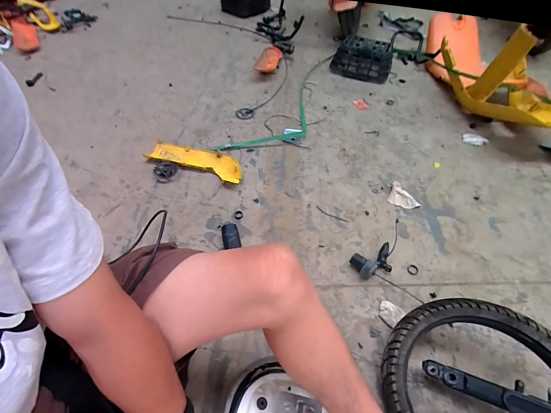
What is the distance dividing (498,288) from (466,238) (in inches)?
6.19

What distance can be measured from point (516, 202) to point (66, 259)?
1223 millimetres

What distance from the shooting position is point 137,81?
117.5 centimetres

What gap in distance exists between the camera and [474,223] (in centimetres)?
85.5

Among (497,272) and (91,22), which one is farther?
(91,22)

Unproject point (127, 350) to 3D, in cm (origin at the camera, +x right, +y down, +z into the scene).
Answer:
(-16.4, 15.9, 28.7)

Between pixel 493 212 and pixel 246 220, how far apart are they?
2.738 ft

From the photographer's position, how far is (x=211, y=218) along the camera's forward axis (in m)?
0.82

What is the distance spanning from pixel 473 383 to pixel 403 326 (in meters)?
0.16

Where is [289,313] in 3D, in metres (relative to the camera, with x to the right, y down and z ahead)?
(0.021, 0.155, 0.376)

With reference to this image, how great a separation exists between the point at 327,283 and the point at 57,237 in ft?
2.07

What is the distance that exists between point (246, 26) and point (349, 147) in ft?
2.53

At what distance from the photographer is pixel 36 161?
214mm

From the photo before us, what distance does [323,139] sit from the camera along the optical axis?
104.5cm

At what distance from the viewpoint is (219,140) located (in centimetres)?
97.9

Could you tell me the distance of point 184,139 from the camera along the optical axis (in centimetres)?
98.9

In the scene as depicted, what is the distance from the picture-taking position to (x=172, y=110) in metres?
1.05

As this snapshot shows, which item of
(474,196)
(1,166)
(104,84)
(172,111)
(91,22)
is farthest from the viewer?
(91,22)

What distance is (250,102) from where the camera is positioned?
1089 mm

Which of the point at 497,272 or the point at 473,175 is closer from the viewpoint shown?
the point at 497,272

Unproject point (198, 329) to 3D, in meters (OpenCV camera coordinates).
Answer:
(-0.106, 0.169, 0.357)

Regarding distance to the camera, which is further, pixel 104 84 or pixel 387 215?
pixel 104 84

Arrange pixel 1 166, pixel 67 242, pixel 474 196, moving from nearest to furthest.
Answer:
pixel 1 166 < pixel 67 242 < pixel 474 196
